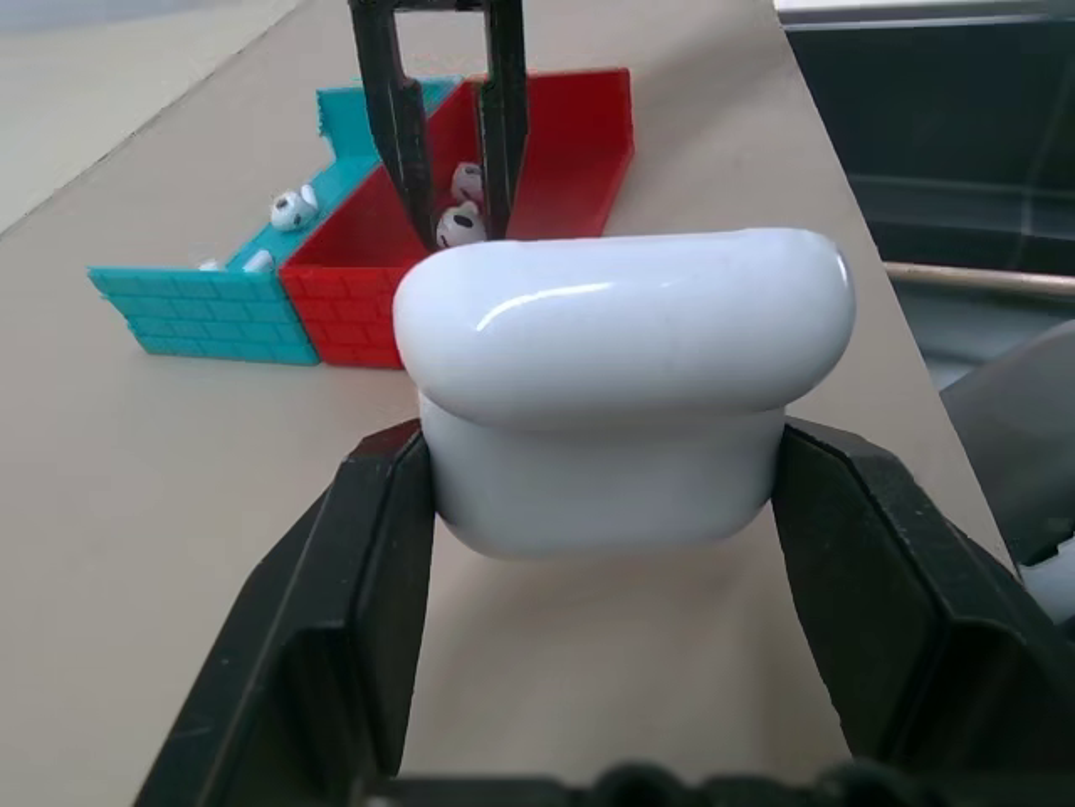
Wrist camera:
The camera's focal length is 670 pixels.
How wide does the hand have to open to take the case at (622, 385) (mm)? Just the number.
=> 46
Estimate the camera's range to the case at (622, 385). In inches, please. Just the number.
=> 2.8
